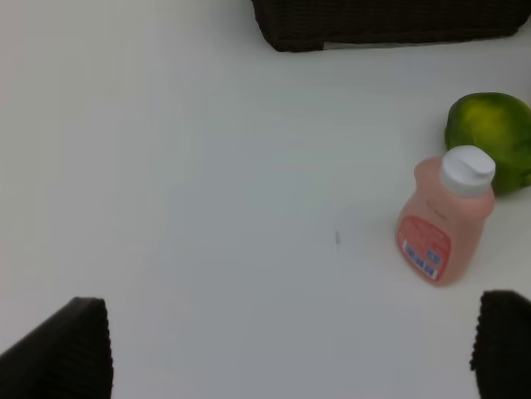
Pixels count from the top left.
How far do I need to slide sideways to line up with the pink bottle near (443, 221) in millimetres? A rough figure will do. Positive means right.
96
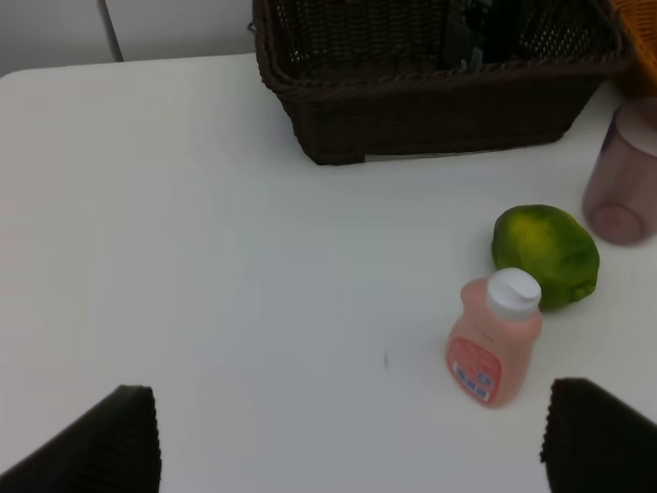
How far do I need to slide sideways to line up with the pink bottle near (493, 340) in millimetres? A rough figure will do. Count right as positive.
88
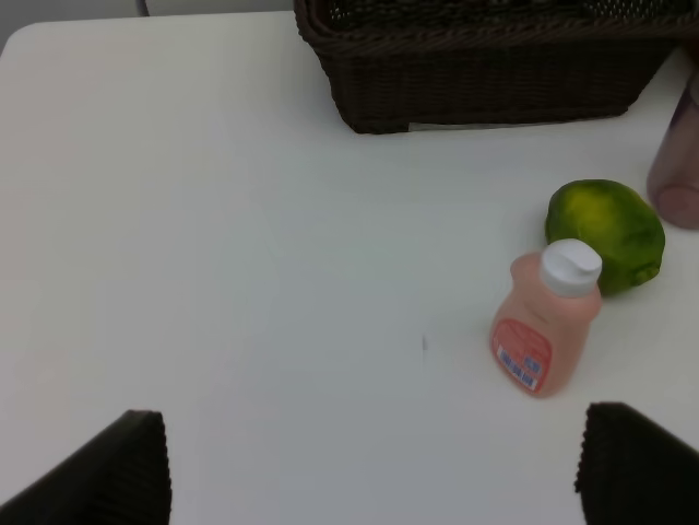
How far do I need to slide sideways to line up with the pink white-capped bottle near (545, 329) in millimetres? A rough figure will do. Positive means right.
97
